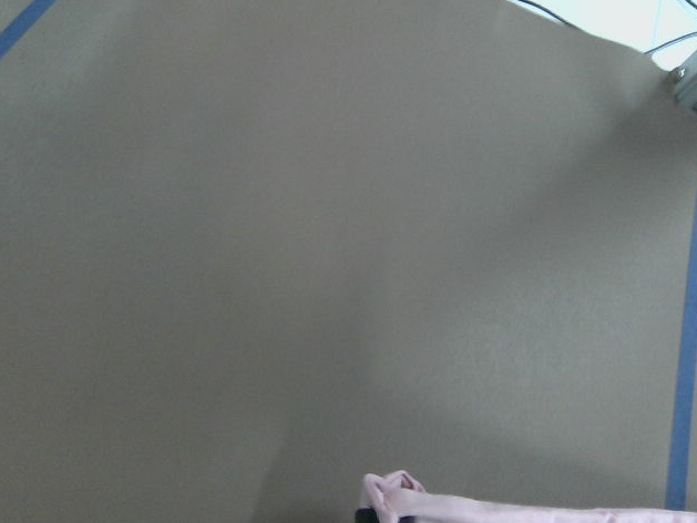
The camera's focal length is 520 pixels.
Distance to the point at column 692, row 102 exceeds distance to the point at column 399, row 202 by how much in centimeters? Round it. Just the number.
5

Distance to the point at column 504, row 145 exceeds distance to the point at column 613, row 429 by how much in centimeters? Round it. Just the number.
6

Distance to the point at column 6, row 19 exceeds distance to the point at column 388, row 397 by how much in centimeters? Round it. Just the number.
4

What's the as-the-crow-flies distance from the point at column 388, row 397 to the point at column 7, row 73 in centimeters? Round it. Just the number.
25

I want to know how far the point at column 7, row 73 is from the camera. Report lengths in centimeters. Round it. Just the number.
27

Estimate, in the real 3D scene, the distance from the point at column 504, row 145 to the point at column 692, row 102. Report lengths in centimeters. Round it. Just the number.
14

